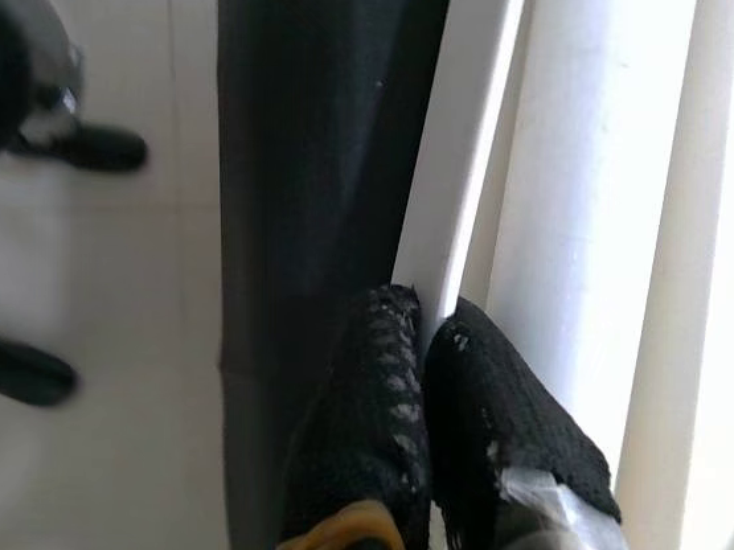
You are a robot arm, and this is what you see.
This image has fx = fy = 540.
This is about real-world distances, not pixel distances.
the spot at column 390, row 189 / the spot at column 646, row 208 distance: 1.9 in
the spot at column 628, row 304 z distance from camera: 3.9 in
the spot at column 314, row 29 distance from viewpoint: 4.4 in
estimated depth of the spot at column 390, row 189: 4.3 in
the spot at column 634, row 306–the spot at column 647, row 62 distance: 1.8 in
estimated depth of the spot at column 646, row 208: 4.0 in
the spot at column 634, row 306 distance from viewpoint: 4.0 in
